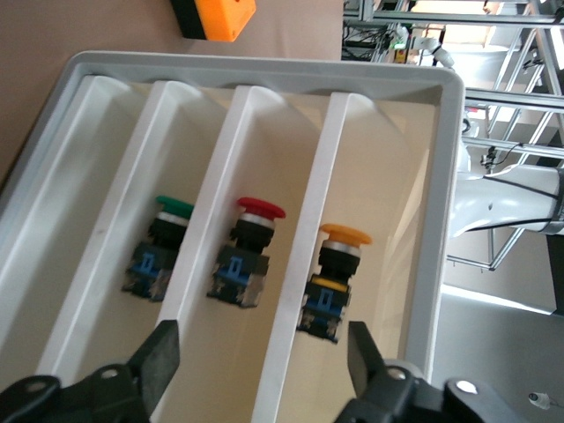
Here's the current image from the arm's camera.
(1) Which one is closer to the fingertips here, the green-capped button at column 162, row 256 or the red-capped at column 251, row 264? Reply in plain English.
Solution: It would be the red-capped.
